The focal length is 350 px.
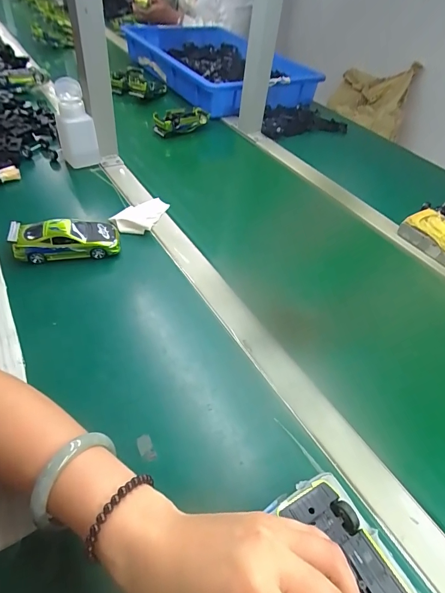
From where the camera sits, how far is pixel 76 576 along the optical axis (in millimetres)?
258

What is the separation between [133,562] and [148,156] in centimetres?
74.1

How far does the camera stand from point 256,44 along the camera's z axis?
0.678 meters

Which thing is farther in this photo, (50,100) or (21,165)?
(50,100)

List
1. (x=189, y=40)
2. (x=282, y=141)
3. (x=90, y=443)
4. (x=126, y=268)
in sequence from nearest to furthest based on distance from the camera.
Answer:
(x=90, y=443) → (x=126, y=268) → (x=282, y=141) → (x=189, y=40)

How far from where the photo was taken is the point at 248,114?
0.784m

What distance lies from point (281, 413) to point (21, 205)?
0.535 metres

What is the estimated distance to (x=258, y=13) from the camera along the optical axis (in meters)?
0.650

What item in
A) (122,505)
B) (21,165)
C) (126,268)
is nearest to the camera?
(122,505)

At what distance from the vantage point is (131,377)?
37.1 cm

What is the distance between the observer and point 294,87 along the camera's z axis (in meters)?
0.891

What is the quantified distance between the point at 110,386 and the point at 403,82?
5.203 feet

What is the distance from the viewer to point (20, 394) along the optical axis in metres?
0.272

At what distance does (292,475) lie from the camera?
318 millimetres

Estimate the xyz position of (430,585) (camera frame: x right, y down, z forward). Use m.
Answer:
(0.160, 0.224, 0.274)

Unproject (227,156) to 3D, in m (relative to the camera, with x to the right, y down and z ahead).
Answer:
(0.011, -0.334, 0.843)

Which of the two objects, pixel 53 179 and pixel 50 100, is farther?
pixel 50 100

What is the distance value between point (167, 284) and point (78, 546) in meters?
0.279

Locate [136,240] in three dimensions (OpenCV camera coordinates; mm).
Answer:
(-126, -82, 521)

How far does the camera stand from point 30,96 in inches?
32.86

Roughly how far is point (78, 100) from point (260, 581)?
688 mm

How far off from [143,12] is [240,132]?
2.324ft

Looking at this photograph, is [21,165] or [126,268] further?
[21,165]
